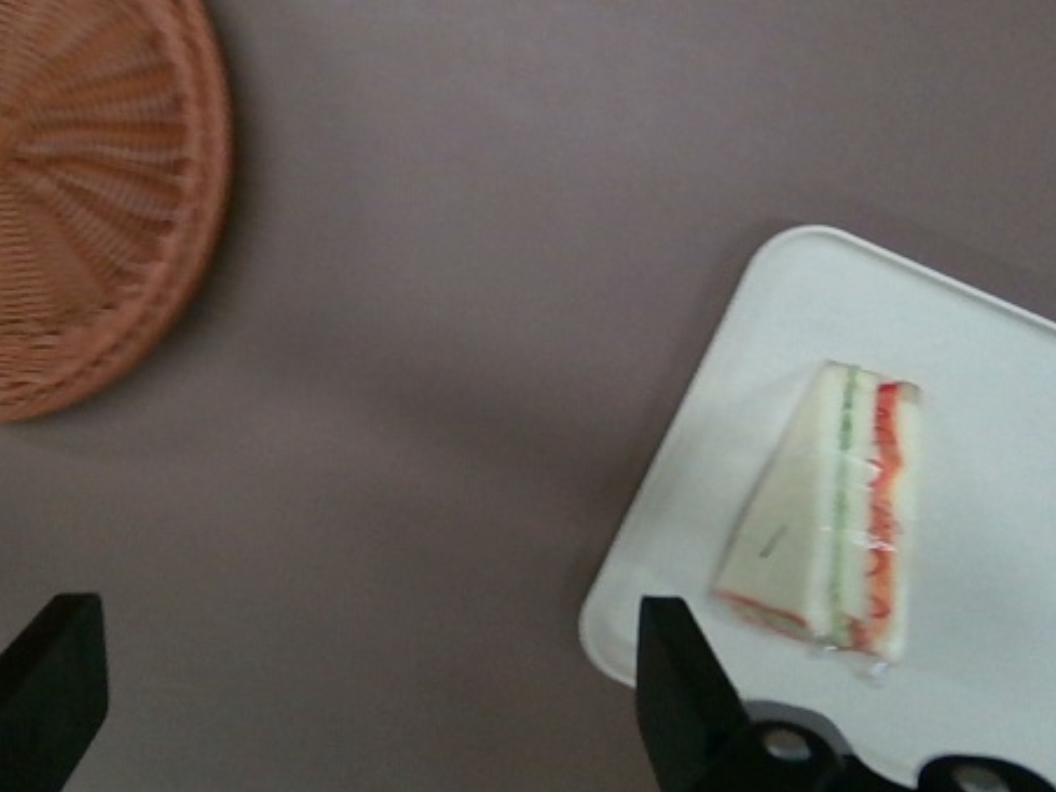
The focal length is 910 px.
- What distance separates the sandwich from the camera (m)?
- 0.405 m
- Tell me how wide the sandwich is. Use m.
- 0.081 m
